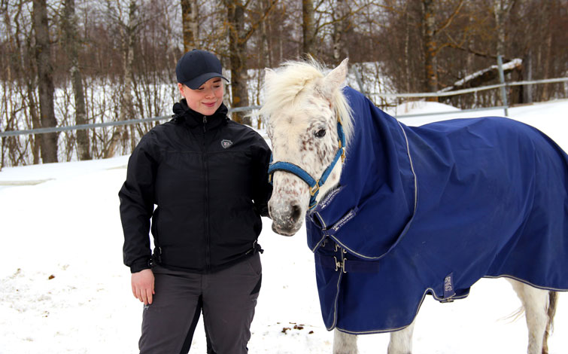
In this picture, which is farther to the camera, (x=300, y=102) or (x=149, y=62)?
(x=149, y=62)

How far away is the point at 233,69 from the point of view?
27.7 ft

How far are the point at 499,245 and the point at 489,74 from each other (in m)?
12.0

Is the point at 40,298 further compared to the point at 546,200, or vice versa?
the point at 40,298

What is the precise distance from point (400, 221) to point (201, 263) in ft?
2.72

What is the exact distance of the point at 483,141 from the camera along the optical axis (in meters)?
2.08

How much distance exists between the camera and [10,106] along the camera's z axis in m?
12.1

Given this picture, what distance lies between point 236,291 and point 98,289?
2518 mm

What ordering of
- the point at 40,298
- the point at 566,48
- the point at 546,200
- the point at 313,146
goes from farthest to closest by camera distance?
the point at 566,48 > the point at 40,298 > the point at 546,200 > the point at 313,146

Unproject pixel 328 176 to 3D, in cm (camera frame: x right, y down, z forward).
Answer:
(17, 0, 156)

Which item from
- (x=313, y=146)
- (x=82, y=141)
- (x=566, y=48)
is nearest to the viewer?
(x=313, y=146)

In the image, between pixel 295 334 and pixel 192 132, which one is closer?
pixel 192 132

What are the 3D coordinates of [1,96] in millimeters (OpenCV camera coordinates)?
(-8974, -2542, 12719)

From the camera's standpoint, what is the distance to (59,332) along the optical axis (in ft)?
9.87

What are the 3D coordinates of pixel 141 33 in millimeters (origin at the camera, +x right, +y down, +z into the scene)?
(-5967, -5982, 16734)

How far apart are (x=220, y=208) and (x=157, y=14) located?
699 inches

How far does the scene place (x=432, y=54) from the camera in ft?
34.9

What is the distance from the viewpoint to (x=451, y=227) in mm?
1801

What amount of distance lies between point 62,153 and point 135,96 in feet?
10.5

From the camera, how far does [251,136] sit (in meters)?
1.80

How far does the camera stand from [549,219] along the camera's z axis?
217cm

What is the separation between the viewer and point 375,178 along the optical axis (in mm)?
1688

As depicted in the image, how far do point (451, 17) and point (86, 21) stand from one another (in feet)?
43.5
